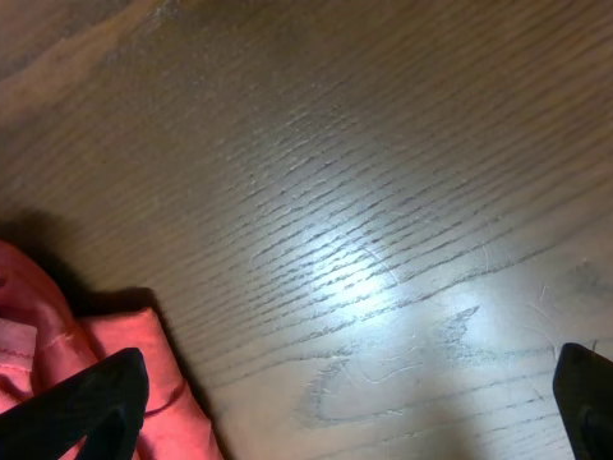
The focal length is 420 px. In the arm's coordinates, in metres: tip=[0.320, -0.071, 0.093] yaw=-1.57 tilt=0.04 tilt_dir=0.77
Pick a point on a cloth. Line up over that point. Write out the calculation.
Cloth: pixel (32, 345)
Where the gripper would land: (355, 215)
Error right in the image ≈ -0.151 m
Error up in the image ≈ -0.059 m
Image right, in the arm's axes = (cos(yaw), sin(yaw)) = (cos(-1.57), sin(-1.57)) = (0.001, -1.000)
Image up, in the arm's axes = (-sin(yaw), cos(yaw)) = (1.000, 0.001)
Move = error right × image right + error up × image up = -0.151 × (0.001, -1.000) + (-0.059) × (1.000, 0.001) = (-0.059, 0.151) m
New position = tip + move = (0.320, -0.071) + (-0.059, 0.151) = (0.261, 0.080) m
Length of the move = √((-0.059)² + 0.151²) = 0.162 m
Lined up to begin with (within 0.02 m)? 0.162 ≥ 0.02, so no
